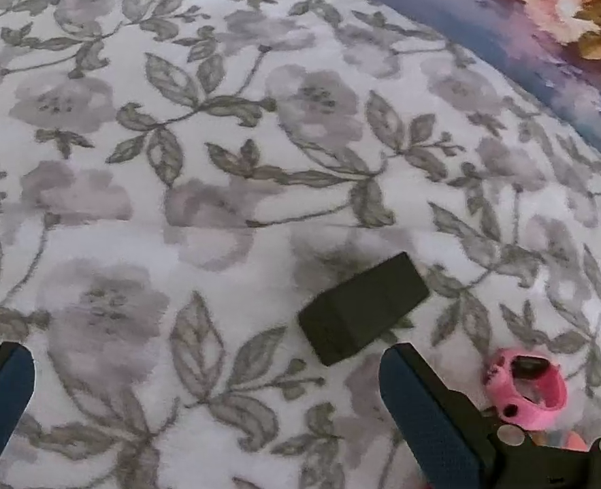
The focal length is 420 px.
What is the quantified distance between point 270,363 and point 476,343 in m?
0.121

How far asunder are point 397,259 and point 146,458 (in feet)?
0.481

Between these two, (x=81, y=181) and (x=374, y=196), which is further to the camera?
(x=374, y=196)

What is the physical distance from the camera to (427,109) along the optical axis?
0.288 meters

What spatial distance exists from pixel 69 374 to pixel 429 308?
19.1cm

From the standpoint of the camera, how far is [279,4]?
1.000 ft

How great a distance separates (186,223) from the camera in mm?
212

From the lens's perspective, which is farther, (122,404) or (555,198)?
(555,198)

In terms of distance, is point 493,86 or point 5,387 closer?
point 5,387

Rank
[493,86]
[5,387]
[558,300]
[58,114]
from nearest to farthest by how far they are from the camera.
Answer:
[5,387]
[58,114]
[558,300]
[493,86]

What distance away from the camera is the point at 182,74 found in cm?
25.3

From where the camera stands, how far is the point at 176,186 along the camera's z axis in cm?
22.0

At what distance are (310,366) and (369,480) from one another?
0.222ft

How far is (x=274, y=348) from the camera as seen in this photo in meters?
0.199

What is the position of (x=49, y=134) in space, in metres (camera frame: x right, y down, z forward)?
(-0.149, -0.067, 0.213)

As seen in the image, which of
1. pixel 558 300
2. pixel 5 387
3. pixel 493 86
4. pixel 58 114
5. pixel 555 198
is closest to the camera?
pixel 5 387

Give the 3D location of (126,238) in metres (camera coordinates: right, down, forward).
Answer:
(-0.088, -0.003, 0.200)

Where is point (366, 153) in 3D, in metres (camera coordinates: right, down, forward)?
(0.043, -0.056, 0.258)

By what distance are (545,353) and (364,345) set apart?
0.499 feet

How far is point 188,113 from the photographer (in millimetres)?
241

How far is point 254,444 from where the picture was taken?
0.588ft

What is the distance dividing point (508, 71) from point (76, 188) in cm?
37.0

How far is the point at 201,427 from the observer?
176 millimetres
